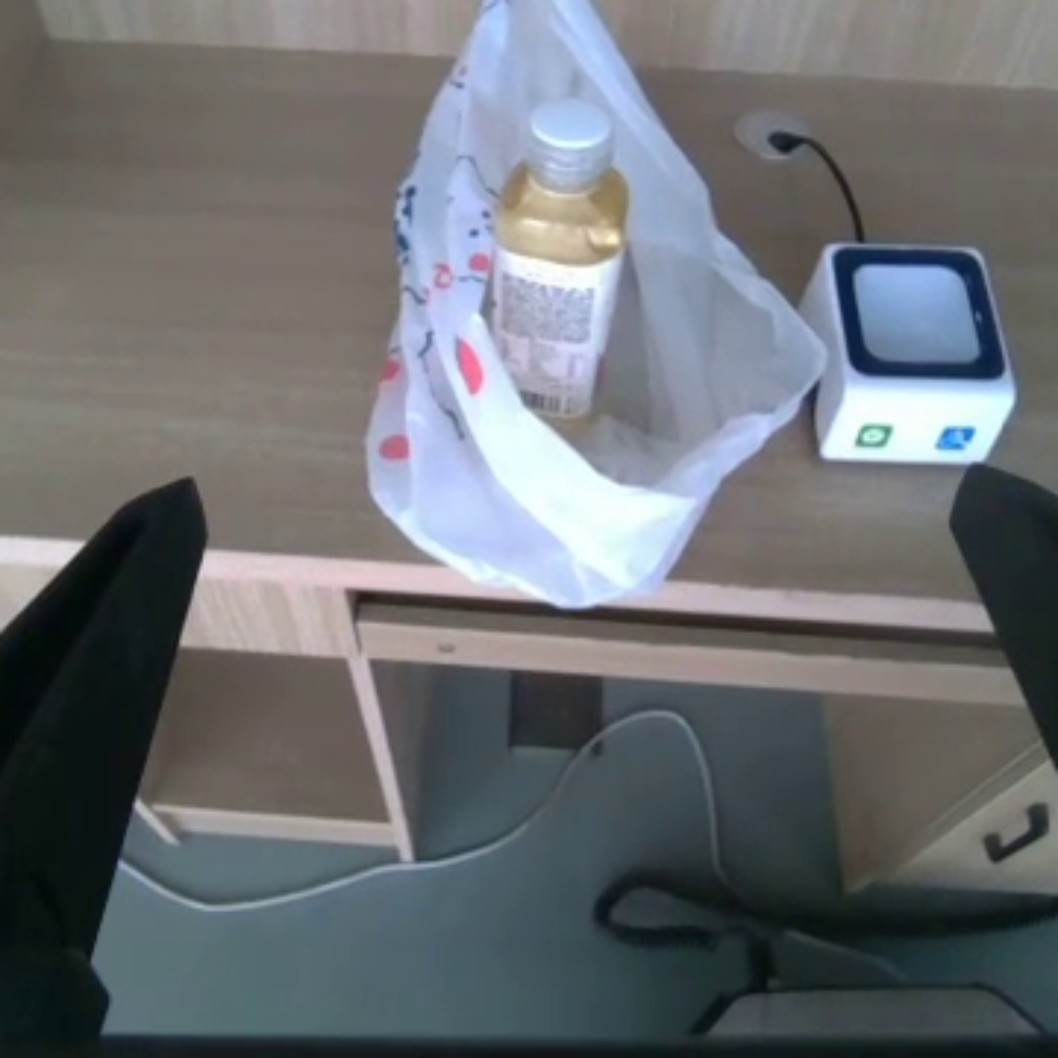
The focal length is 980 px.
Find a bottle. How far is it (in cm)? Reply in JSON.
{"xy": [565, 189], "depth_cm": 41.3}
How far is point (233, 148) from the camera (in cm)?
66.5
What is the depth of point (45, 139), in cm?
66.9
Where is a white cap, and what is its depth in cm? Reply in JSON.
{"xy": [574, 133], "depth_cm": 40.0}
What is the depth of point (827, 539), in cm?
49.1
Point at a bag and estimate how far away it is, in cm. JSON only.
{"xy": [559, 524], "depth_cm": 42.9}
